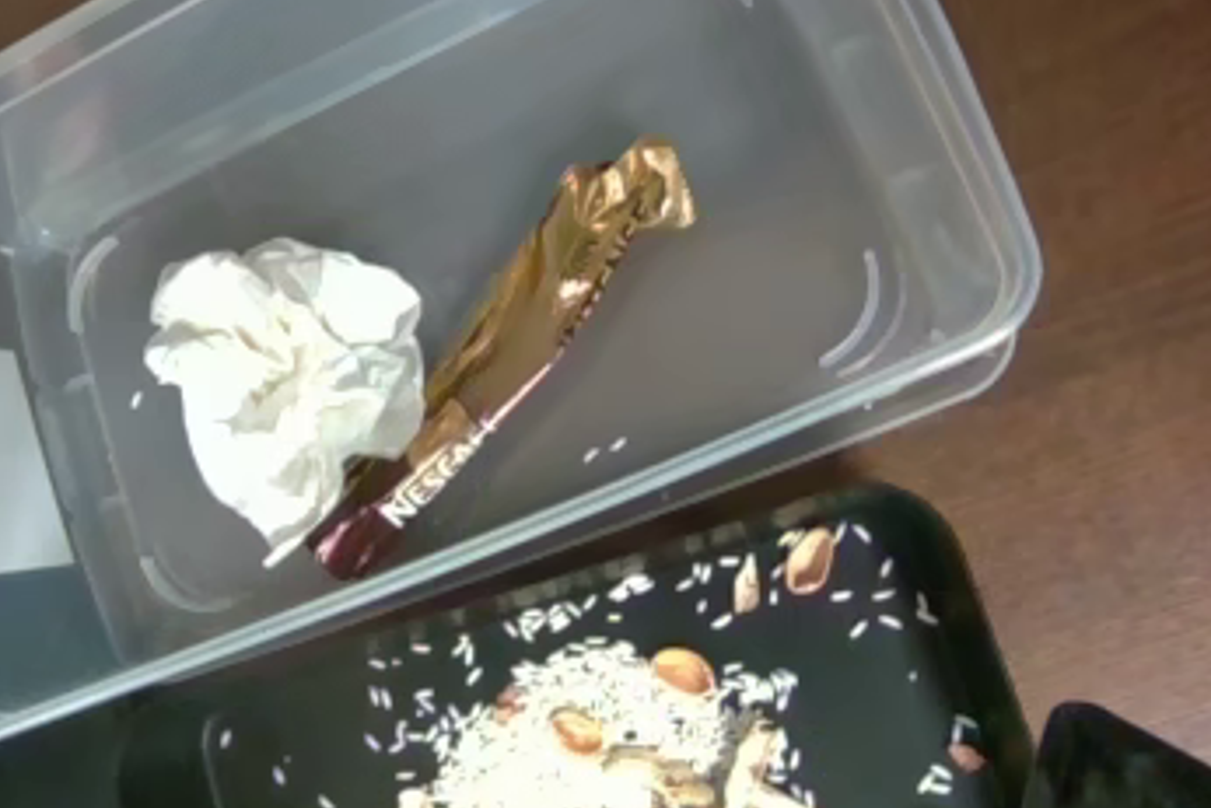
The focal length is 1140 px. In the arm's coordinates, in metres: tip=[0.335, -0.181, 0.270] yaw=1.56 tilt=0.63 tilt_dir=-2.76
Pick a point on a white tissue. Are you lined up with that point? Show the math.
White tissue: at (285, 348)
Where the gripper would land, going straight down: (715, 575)
Error right in the image ≈ -0.127 m
Error up in the image ≈ 0.070 m
Image right, in the arm's axes = (cos(yaw), sin(yaw)) = (cos(1.56), sin(1.56)) = (0.011, 1.000)
Image up, in the arm's axes = (-sin(yaw), cos(yaw)) = (-1.000, 0.011)
Move = error right × image right + error up × image up = -0.127 × (0.011, 1.000) + 0.070 × (-1.000, 0.011) = (-0.071, -0.126) m
Target = tip + move = (0.335, -0.181) + (-0.071, -0.126) = (0.264, -0.307) m
Distance to move = √((-0.071)² + (-0.126)²) = 0.145 m
Lined up (within 0.02 m)? 0.145 ≥ 0.02, so no
